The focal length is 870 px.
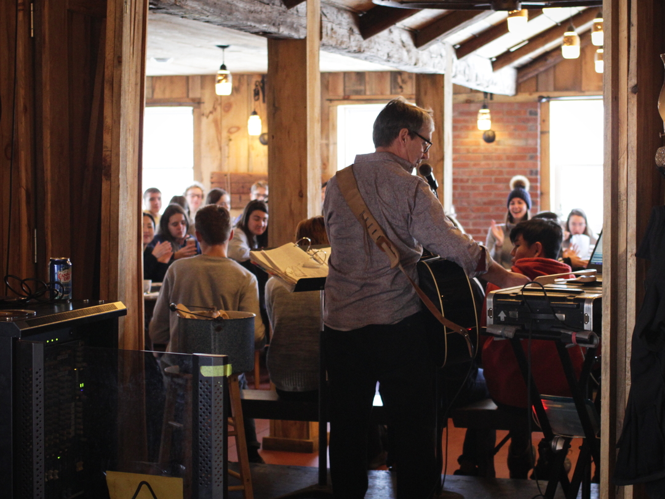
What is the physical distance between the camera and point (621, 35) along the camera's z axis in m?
2.63

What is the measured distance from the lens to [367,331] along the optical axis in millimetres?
2670

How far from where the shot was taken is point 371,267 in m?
2.66

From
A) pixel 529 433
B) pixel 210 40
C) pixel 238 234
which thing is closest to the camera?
pixel 529 433

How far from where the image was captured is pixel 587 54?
389 inches

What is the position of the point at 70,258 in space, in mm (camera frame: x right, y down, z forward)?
(-992, 34, 3339)

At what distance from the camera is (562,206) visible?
33.4 feet

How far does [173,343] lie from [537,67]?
25.1 feet

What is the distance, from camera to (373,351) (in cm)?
267

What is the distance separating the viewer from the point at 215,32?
6921 millimetres

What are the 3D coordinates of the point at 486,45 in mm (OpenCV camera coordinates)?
(1456, -1934, 8103)

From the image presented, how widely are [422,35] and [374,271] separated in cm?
471

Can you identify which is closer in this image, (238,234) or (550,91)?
(238,234)

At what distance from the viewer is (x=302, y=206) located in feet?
15.0

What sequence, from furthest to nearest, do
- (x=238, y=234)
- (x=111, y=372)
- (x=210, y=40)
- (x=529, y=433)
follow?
(x=210, y=40) > (x=238, y=234) > (x=529, y=433) > (x=111, y=372)

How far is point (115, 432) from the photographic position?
238 centimetres

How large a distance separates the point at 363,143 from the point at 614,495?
25.6ft

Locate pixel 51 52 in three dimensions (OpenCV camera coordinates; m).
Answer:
(-1.03, -0.72, 3.21)

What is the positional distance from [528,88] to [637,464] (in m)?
8.18

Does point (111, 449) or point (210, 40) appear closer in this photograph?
point (111, 449)

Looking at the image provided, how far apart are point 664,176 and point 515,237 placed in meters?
1.45

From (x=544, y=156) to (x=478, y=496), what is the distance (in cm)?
737

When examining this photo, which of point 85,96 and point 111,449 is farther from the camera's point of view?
point 85,96
